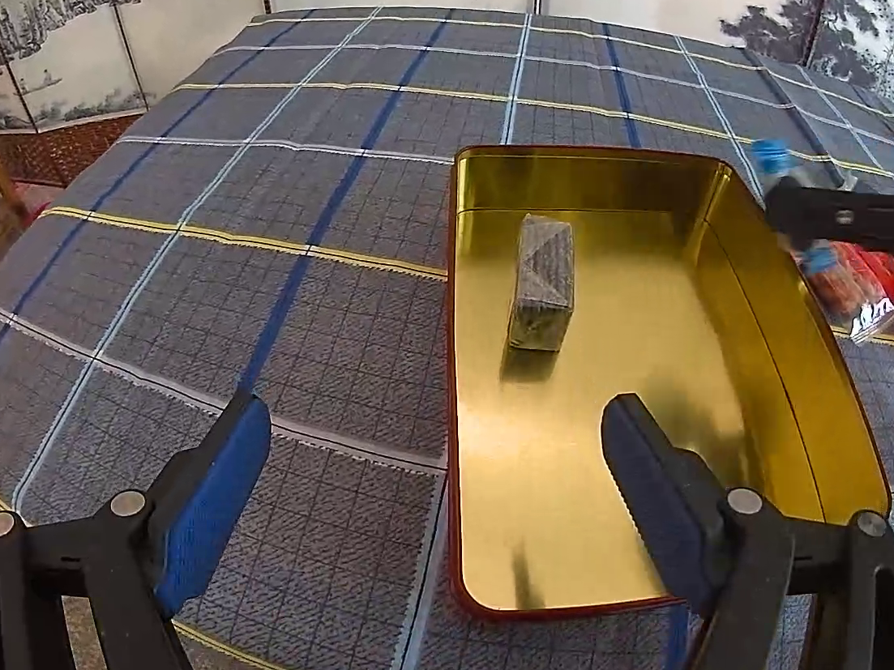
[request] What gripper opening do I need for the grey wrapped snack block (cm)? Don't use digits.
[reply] Three centimetres.
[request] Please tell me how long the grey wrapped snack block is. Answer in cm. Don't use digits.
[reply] Seven centimetres.
